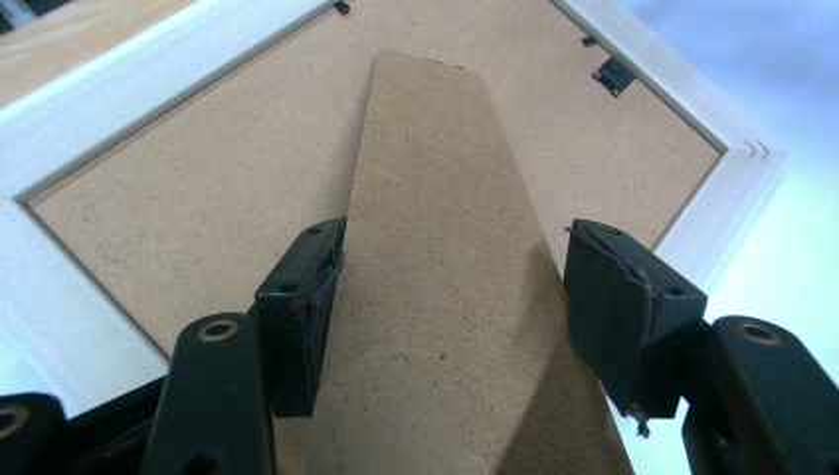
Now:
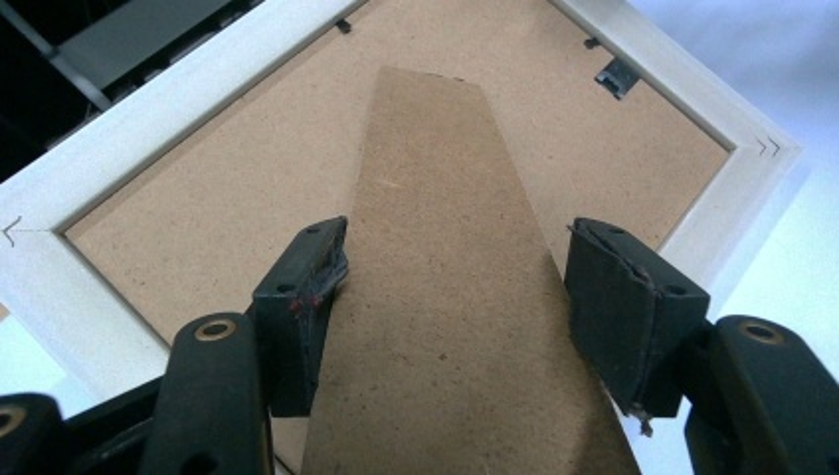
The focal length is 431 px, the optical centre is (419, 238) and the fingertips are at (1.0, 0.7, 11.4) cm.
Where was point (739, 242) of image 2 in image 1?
[730, 241]
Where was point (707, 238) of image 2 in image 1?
[702, 235]
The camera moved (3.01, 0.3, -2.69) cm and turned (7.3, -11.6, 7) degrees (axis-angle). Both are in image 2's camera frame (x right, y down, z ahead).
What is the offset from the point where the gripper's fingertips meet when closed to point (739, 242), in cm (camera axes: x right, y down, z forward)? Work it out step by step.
In image 1: (730, 241)
Lens distortion: small
Corrected for the turn = (730, 241) rotated by (-7.3, 11.6, -7) degrees = (891, 250)
Parallax in x = 891 - 739 = 152 px
Pixels from centre = 891 - 419 = 472 px
Depth = (focal length · move right - pixels from centre · move ahead) / parallax = (431 · 3.01 - 472 · (-2.69)) / 152 = (1297.31 - (-1269.68)) / 152 = 2566.99 / 152 = 16.9 cm
Right of the camera ≈ 12.7 cm
Down from the camera ≈ 0.2 cm
Offset = (right, down, depth) - fingertips = (12.7, 0.2, 16.9) - (1.0, 0.7, 11.4) = (11.7, -0.5, 5.5) cm
Would closing now pinch that exact spot? no
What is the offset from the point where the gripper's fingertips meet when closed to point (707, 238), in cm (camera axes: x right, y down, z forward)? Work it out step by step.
In image 1: (702, 235)
Lens distortion: small
Corrected for the turn = (702, 235) rotated by (-7.3, 11.6, -7) degrees = (850, 248)
Parallax in x = 850 - 707 = 143 px
Pixels from centre = 850 - 419 = 431 px
Depth = (focal length · move right - pixels from centre · move ahead) / parallax = (431 · 3.01 - 431 · (-2.69)) / 143 = (1297.31 - (-1159.39)) / 143 = 2456.7 / 143 = 17.2 cm
Right of the camera = (x - centre x) · depth / focal length = (707 - 419) · 17.2 / 431 = 11.5 cm
Down from the camera = (y - centre y) · depth / focal length = (238 - 238) · 17.2 / 431 = 0.0 cm
Offset = (right, down, depth) - fingertips = (11.5, 0.0, 17.2) - (1.0, 0.7, 11.4) = (10.5, -0.7, 5.8) cm
Would closing now pinch that exact spot? no
